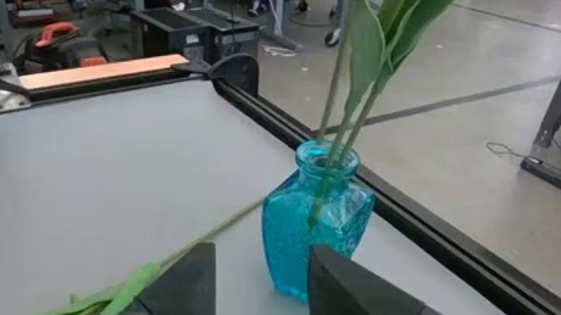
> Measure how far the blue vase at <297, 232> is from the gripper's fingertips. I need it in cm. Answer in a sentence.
The blue vase at <297, 232> is located 23.5 centimeters from the end effector's fingertips.
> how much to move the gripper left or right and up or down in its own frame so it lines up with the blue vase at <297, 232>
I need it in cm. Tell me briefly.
It's 4.4 centimeters right and 10.0 centimeters down.
